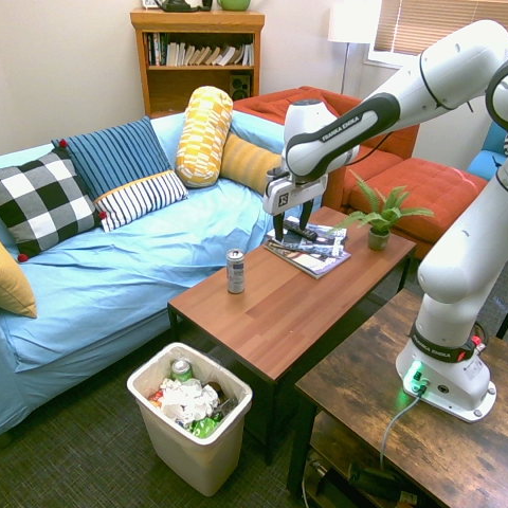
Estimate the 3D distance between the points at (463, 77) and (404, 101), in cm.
9.1
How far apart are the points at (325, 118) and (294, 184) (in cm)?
17.4
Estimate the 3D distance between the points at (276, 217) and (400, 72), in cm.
44.3
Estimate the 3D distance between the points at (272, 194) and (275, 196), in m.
0.009
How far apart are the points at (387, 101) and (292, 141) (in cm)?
20.5
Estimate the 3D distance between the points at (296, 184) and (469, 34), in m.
0.466
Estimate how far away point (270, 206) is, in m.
0.990
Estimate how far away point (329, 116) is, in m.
0.897
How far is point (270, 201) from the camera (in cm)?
98.5
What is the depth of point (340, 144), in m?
0.780
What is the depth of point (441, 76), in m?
0.658
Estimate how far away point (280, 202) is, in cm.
100.1
